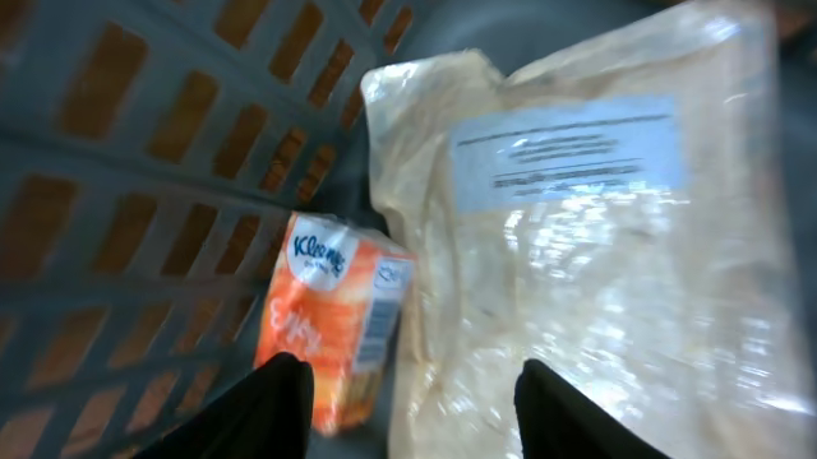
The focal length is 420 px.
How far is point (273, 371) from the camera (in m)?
0.082
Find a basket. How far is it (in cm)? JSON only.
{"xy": [141, 166], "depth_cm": 10.6}
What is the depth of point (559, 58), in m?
0.164
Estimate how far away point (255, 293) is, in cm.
17.9
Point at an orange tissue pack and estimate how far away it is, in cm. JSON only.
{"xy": [327, 318], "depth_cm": 15.0}
